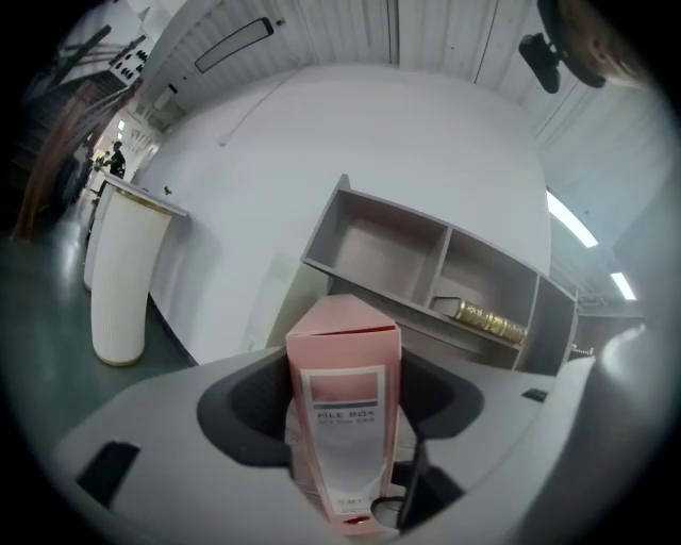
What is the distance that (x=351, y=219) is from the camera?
0.52 m

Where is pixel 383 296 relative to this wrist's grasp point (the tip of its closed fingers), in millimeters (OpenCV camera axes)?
(86, 5, 253)

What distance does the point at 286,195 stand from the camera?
23.52 inches

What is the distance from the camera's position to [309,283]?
0.30 meters

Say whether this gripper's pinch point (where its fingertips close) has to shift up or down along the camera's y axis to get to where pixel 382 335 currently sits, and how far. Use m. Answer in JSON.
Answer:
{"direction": "up", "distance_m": 0.021}

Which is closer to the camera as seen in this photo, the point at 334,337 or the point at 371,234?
the point at 334,337

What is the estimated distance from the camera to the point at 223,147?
0.78m

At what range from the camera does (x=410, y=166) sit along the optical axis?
0.53m

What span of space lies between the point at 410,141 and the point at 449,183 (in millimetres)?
262

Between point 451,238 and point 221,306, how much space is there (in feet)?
2.83

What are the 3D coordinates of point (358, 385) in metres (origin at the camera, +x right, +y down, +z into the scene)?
(0.008, 0.058, 0.071)

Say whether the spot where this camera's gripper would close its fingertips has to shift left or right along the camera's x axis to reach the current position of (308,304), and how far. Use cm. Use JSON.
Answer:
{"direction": "left", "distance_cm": 8.2}

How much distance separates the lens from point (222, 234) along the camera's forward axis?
635mm

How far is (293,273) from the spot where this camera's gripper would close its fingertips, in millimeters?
170

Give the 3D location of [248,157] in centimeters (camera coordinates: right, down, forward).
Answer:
(-52.0, -63.2, 69.8)

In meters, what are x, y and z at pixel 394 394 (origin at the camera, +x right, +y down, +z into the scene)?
(0.027, 0.065, 0.071)

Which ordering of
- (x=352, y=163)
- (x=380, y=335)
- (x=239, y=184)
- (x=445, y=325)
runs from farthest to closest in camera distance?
(x=239, y=184) > (x=352, y=163) > (x=445, y=325) > (x=380, y=335)

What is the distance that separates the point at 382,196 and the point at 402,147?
0.904 ft

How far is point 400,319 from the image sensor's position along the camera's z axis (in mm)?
439

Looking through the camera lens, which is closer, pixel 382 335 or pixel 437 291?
pixel 382 335

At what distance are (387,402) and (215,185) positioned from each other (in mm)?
1141

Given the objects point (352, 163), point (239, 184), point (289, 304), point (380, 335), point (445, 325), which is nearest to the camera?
point (380, 335)

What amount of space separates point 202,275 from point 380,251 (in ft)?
2.64

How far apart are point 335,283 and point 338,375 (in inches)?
16.30

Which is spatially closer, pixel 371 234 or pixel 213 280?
pixel 371 234

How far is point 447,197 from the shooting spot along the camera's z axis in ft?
1.60

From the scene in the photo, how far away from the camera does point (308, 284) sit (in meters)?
0.30
